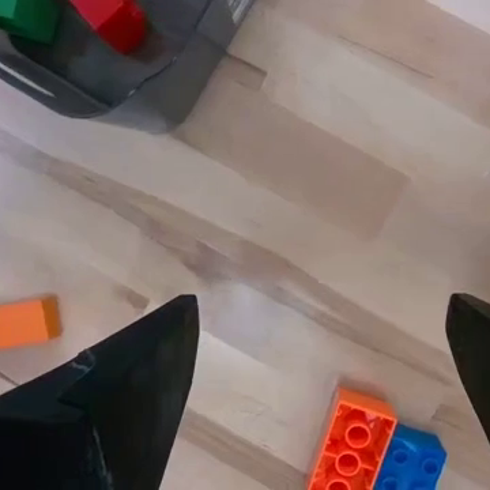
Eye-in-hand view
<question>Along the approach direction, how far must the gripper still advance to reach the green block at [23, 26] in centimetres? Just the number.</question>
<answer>15.3</answer>
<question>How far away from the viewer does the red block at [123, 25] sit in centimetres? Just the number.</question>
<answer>22.5</answer>
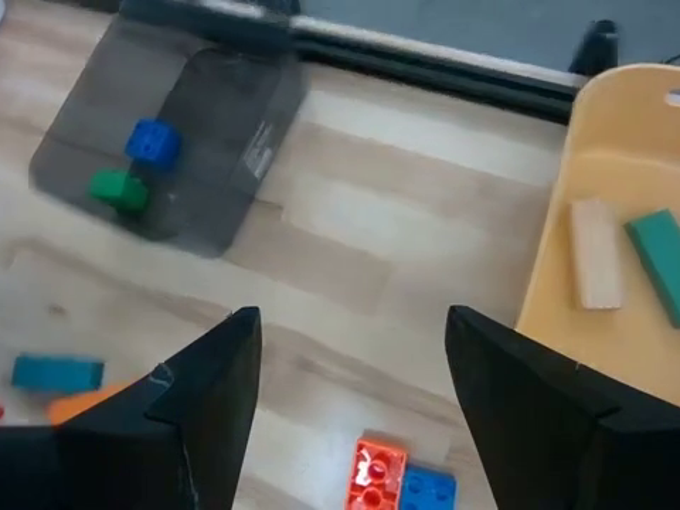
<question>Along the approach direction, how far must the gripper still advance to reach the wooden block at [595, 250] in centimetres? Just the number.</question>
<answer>18.3</answer>
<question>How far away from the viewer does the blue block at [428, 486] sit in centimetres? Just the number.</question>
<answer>28.1</answer>
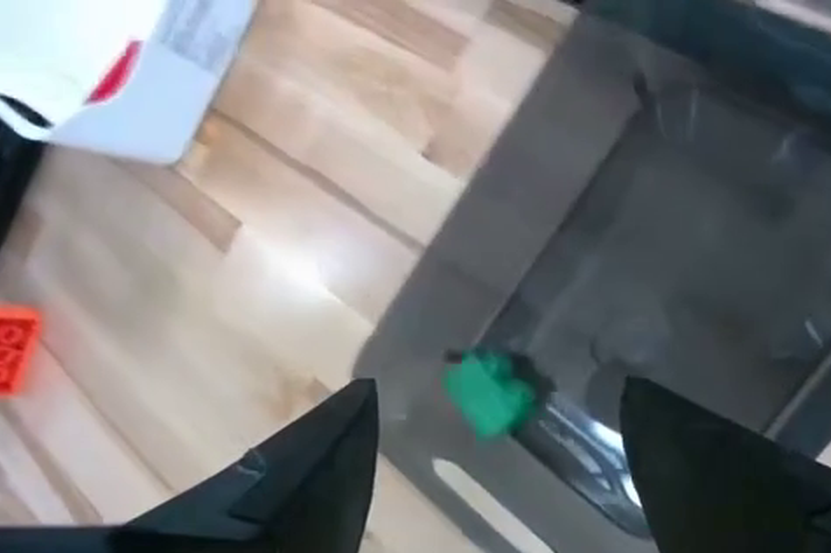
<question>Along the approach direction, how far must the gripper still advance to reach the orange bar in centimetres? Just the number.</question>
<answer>26.7</answer>
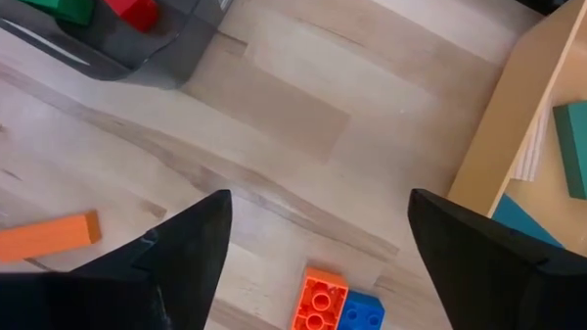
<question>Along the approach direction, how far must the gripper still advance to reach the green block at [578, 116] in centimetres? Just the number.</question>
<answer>13.1</answer>
